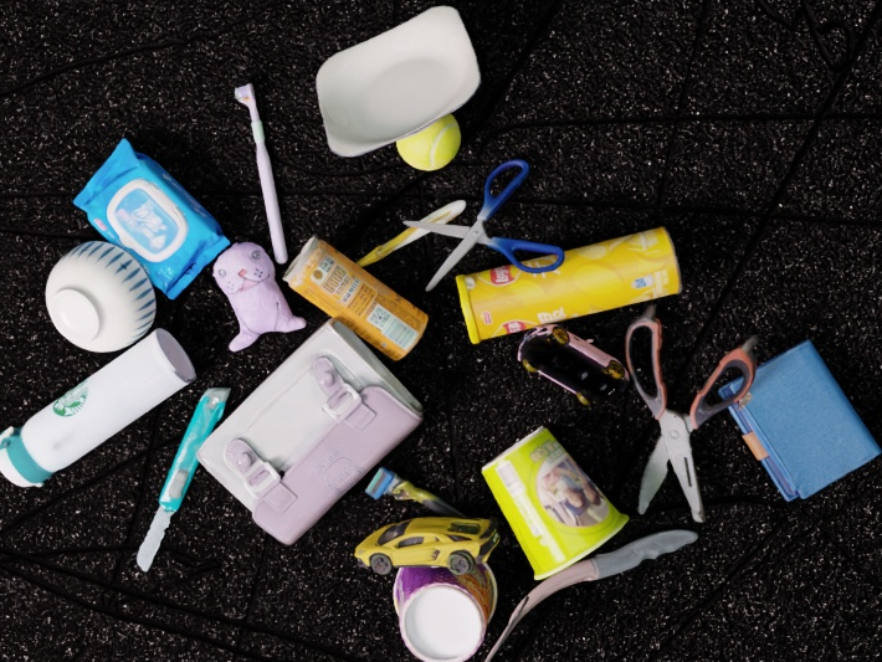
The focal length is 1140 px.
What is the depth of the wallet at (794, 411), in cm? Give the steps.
Opposite edges: (760, 364), (836, 481)
True size across the view: about 13.8 cm
Size in pixels = sqrt((836 - 760)^2 + (481 - 364)^2) = 140 px
Distance = focal length * true size / size in pixels = 1140 * 13.8 / 140 = 112.4 cm
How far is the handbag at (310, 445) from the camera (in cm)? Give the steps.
Opposite edges: (237, 500), (382, 363)
True size across the view: about 20.5 cm
Size in pixels = sqrt((382 - 237)^2 + (500 - 363)^2) = 199 px
Distance = focal length * true size / size in pixels = 1140 * 20.5 / 199 = 117.4 cm
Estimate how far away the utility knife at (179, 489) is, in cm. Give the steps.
Opposite edges: (220, 387), (139, 568)
True size across the view: about 21.4 cm
Size in pixels = sqrt((220 - 139)^2 + (568 - 387)^2) = 198 px
Distance = focal length * true size / size in pixels = 1140 * 21.4 / 198 = 123.2 cm
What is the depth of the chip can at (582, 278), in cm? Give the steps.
Opposite edges: (461, 311), (676, 257)
True size across the view: about 22.1 cm
Size in pixels = sqrt((676 - 461)^2 + (311 - 257)^2) = 222 px
Distance = focal length * true size / size in pixels = 1140 * 22.1 / 222 = 113.5 cm
